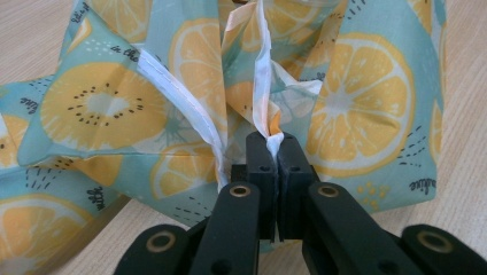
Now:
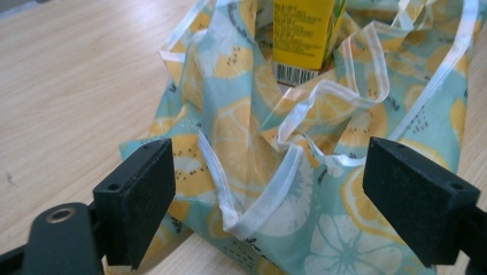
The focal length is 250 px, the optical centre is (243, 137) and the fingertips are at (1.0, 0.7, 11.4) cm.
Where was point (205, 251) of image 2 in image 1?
[141, 226]
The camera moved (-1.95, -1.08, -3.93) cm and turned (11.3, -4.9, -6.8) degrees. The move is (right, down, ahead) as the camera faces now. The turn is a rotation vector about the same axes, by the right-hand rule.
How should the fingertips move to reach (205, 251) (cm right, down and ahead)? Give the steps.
Same point in image 1: (141, 226)
Lens distortion: small
With the camera's turn undone = (141, 226) rotated by (-11.3, 4.9, 6.8) degrees = (144, 269)
Disparity in x = 144 − 205 = -61 px
Pixels from centre = 144 − 243 = -99 px
Depth = (focal length × move right − pixels from centre × move ahead) ÷ disparity = (250 × (-1.95) − (-99) × (-3.93)) ÷ (-61) = (-487.5 − 389.07) ÷ (-61) = -876.57 ÷ (-61) = 14.4 cm
Right of the camera = (x − centre x) × depth ÷ focal length = (205 − 243) × 14.4 ÷ 250 = -2.2 cm
Down from the camera = (y − centre y) × depth ÷ focal length = (251 − 137) × 14.4 ÷ 250 = 6.6 cm
From the fingertips = (right, down, depth) − fingertips = (-2.2, 6.6, 14.4) − (1.0, 0.7, 11.4) = (-3.2, 5.9, 3.0) cm
Between the fingers? no
